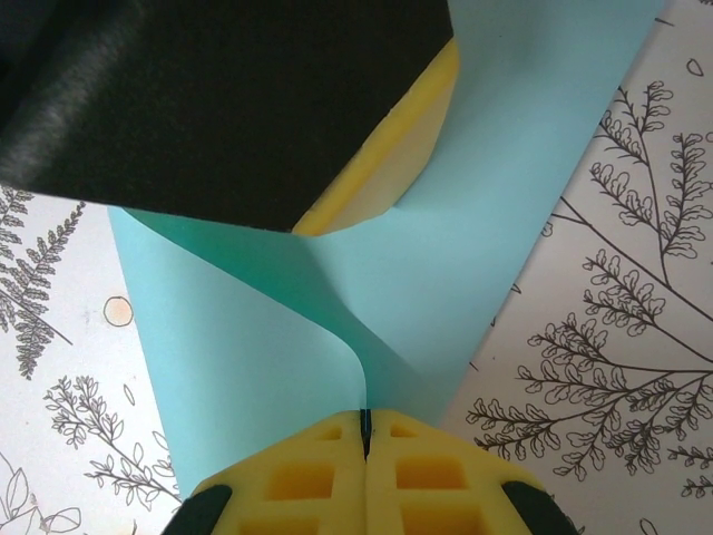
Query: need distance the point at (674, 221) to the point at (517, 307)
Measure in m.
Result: ~0.037 m
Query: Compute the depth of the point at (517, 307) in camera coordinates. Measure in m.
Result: ~0.096 m
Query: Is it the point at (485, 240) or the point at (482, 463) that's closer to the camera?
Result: the point at (482, 463)
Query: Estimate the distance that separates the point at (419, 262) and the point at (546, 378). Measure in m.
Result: ~0.038 m
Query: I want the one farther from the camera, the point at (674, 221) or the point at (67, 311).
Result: the point at (67, 311)
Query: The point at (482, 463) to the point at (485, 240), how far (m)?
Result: ~0.048 m
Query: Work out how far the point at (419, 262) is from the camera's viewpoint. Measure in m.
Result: ~0.100 m
